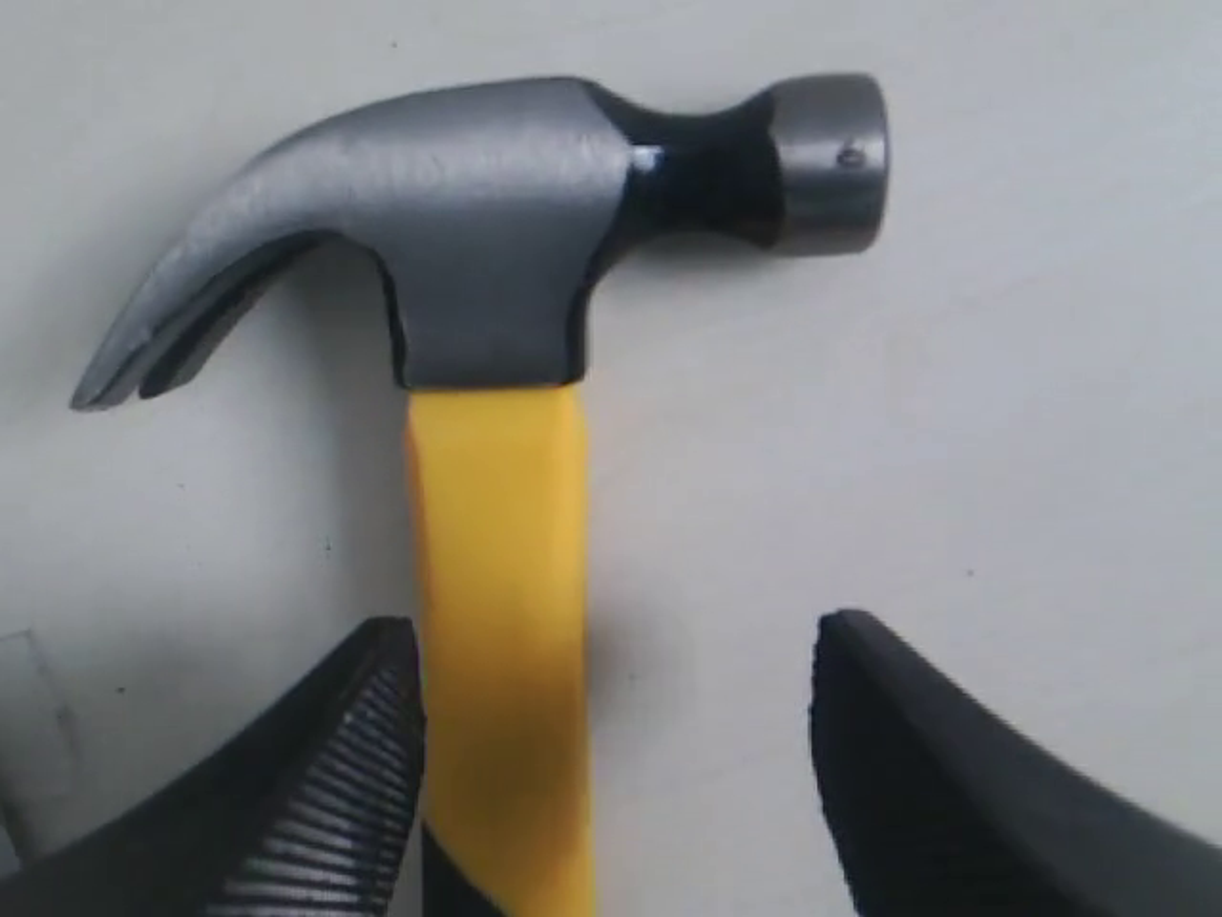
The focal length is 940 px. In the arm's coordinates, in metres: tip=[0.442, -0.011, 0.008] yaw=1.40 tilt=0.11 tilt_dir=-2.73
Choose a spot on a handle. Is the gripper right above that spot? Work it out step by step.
Handle: at (497, 554)
Where the gripper would land: (614, 561)
Gap right in the picture ≈ -0.015 m
Gap up in the picture ≈ 0.010 m
Picture right, in the arm's axes = (cos(yaw), sin(yaw)) = (cos(1.40), sin(1.40)) = (0.170, 0.985)
Picture up, in the arm's axes = (-sin(yaw), cos(yaw)) = (-0.985, 0.170)
Move = gap right * picture right + gap up * picture up = -0.015 * (0.170, 0.985) + 0.010 * (-0.985, 0.170) = (-0.012, -0.013) m
Target = tip + move = (0.442, -0.011) + (-0.012, -0.013) = (0.430, -0.024) m
Length of the move = sqrt((-0.012)^2 + (-0.013)^2) = 0.018 m
Lined up (within 0.02 m)? 0.018 < 0.02, so yes
